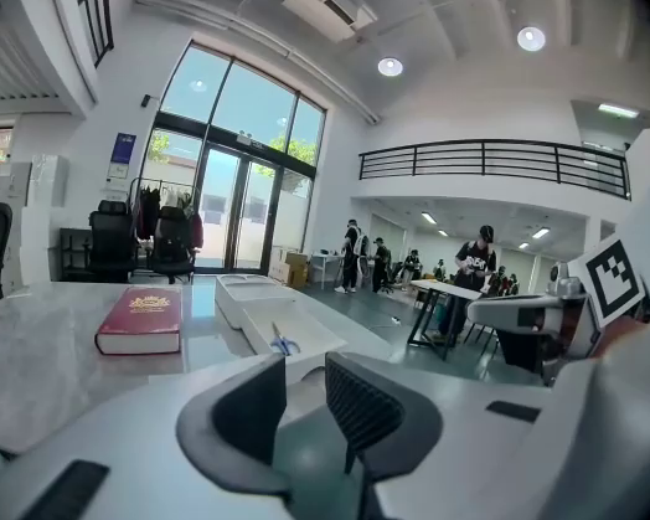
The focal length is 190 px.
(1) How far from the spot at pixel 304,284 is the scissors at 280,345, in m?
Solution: Approximately 3.37m
